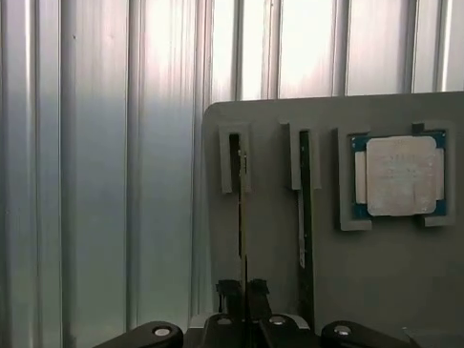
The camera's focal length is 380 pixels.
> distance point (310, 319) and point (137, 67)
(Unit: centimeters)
approx. 17.3 centimeters
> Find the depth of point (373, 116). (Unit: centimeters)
approx. 21.4 centimeters
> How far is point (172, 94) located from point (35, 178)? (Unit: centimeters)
approx. 9.6 centimeters
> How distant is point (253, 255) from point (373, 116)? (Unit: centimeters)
approx. 10.5 centimeters
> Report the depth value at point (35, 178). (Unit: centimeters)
approx. 22.2 centimeters
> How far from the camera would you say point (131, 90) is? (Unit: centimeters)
approx. 22.1 centimeters
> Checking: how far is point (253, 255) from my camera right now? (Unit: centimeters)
approx. 21.8 centimeters
